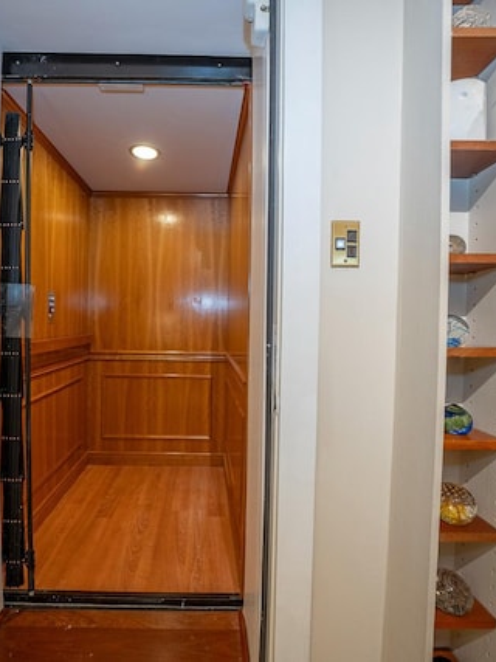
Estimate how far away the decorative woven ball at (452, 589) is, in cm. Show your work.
Opposite edges: (455, 570), (455, 616)
Actual size ≈ 11.4 cm
Apparent size = 616 - 570 = 46 px
Focal length ≈ 370 px
Distance from the camera = focal length * actual size / apparent size = 370 * 11.4 / 46 = 91.7 cm
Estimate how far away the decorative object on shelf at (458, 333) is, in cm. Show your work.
Opposite edges: (454, 314), (454, 347)
Actual size ≈ 8.6 cm
Apparent size = 347 - 314 = 33 px
Distance from the camera = focal length * actual size / apparent size = 370 * 8.6 / 33 = 96.4 cm
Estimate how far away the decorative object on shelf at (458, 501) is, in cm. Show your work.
Opposite edges: (455, 483), (455, 526)
Actual size ≈ 10.8 cm
Apparent size = 526 - 483 = 43 px
Distance from the camera = focal length * actual size / apparent size = 370 * 10.8 / 43 = 92.9 cm
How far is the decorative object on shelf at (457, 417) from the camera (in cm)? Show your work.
Opposite edges: (458, 403), (458, 435)
Actual size ≈ 8.0 cm
Apparent size = 435 - 403 = 32 px
Distance from the camera = focal length * actual size / apparent size = 370 * 8.0 / 32 = 92.5 cm
